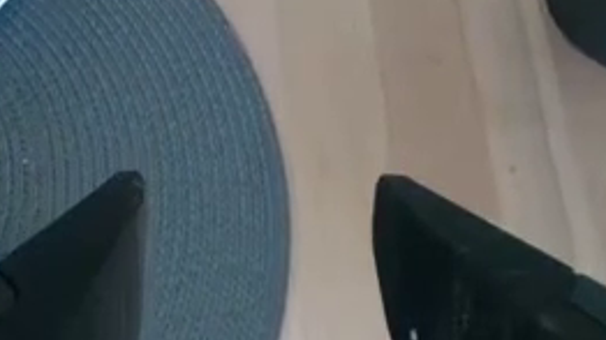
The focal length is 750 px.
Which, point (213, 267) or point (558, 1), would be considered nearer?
point (213, 267)

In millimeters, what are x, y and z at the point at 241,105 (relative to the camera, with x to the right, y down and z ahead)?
(-27, -28, 321)

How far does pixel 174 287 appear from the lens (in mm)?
285

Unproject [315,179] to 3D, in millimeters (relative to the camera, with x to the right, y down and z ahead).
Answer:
(4, 3, 322)

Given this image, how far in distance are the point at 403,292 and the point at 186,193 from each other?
0.686 ft

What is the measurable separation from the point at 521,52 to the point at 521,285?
1.060ft

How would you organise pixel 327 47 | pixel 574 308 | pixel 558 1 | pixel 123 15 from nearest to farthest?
1. pixel 574 308
2. pixel 123 15
3. pixel 327 47
4. pixel 558 1

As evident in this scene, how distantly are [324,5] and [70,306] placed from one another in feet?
1.006

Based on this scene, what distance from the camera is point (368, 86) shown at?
34.7cm

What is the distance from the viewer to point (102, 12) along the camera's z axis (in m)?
0.315

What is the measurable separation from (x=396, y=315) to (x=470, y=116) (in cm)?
26.8

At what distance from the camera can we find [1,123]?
0.283m

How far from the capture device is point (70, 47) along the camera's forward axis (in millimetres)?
305

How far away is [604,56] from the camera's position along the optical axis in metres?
0.388

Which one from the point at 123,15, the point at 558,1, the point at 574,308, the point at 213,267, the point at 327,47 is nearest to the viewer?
the point at 574,308

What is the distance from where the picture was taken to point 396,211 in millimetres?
100

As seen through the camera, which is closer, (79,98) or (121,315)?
(121,315)

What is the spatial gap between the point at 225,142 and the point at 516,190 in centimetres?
13.3

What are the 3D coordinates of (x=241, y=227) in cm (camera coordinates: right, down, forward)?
(-2.5, 2.3, 30.2)

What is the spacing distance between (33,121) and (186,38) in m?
0.077

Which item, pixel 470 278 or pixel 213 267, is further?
pixel 213 267

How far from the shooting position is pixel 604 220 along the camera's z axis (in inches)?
14.15

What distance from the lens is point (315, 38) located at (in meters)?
0.348
